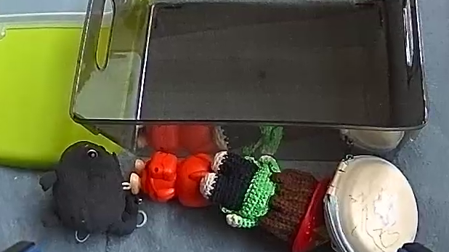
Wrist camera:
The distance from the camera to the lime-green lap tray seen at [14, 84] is 59.5 centimeters.
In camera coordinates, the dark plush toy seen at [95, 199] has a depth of 50.5 centimeters.
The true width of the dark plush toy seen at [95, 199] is 7.9 centimeters.
